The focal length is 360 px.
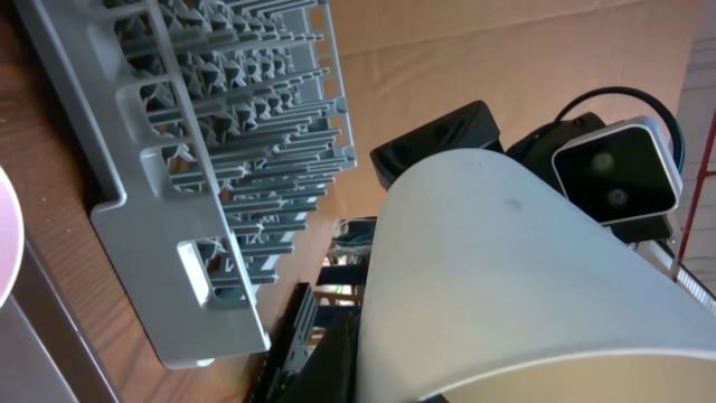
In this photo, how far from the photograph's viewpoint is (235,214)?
1.323 feet

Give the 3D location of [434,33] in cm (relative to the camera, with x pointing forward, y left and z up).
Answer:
(72.6, -14.8, 34.1)

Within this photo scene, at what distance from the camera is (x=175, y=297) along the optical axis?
0.945ft

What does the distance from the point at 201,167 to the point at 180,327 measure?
0.15 meters

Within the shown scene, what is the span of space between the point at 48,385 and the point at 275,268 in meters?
0.34

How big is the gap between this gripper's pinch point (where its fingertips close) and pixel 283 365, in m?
0.45

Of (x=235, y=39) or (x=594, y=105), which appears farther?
(x=594, y=105)

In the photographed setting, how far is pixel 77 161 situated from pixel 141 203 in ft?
0.18

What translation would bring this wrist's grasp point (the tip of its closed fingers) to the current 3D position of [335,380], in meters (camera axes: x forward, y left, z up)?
(-0.035, 0.003, 0.004)

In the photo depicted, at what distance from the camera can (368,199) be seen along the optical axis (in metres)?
0.95

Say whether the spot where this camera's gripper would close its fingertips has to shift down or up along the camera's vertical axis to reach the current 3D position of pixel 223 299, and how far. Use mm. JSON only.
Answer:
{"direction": "down", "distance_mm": 45}

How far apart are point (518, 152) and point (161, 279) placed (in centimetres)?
27.7

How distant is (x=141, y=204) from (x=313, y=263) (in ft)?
1.62

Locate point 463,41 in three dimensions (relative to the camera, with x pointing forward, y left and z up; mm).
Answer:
(722, -205, 321)

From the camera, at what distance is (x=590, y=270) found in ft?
0.22

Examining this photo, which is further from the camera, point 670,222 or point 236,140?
point 236,140

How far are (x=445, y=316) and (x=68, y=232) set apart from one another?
28.4 centimetres

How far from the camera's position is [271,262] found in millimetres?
486

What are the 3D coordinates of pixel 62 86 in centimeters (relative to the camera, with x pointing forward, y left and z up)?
(23.7, 19.7, 7.6)

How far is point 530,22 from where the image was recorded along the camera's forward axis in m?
0.68

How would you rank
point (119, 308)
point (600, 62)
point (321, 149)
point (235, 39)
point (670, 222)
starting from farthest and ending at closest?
1. point (600, 62)
2. point (321, 149)
3. point (235, 39)
4. point (119, 308)
5. point (670, 222)

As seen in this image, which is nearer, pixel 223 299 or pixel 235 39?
pixel 223 299

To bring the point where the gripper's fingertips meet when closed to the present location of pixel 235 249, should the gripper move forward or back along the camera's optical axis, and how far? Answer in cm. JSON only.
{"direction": "forward", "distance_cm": 17.6}

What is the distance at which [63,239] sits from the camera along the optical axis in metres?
0.24

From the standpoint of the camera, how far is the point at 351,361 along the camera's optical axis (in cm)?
7.8

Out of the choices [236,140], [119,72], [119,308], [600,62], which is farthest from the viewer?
[600,62]

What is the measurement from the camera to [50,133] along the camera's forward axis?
0.791 ft
